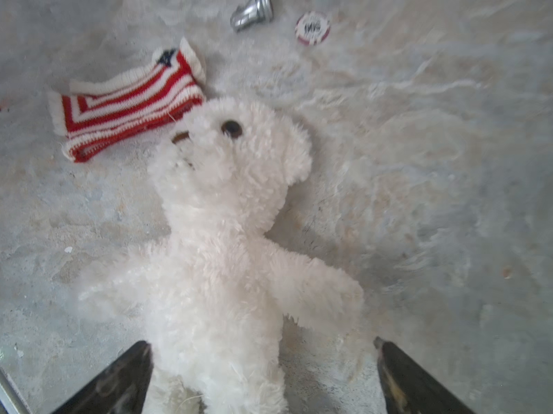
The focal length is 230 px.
Are the camera and the surface at <247, 392> separated by more than 20cm? Format: JSON
Answer:
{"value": false}
distance camera the surface at <423, 61>
(in centimetres) Round it. Format: JSON
Answer:
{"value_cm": 28}
Measure how far the surface at <19, 241> and the surface at <53, 273> are from each other. (in centimetres) Round it. Format: JSON
Answer:
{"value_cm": 6}
Give the depth of the surface at <325, 61> relative to the camera. (in centimetres) Round it. Format: JSON
Answer:
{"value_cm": 29}
The surface at <304, 338> or the surface at <241, 216>: which one is farther away from the camera? Format: JSON
Answer:
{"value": "surface at <304, 338>"}
What's the camera's distance to the surface at <53, 273>? (in centimetres) Round it. Format: JSON
Answer:
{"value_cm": 24}
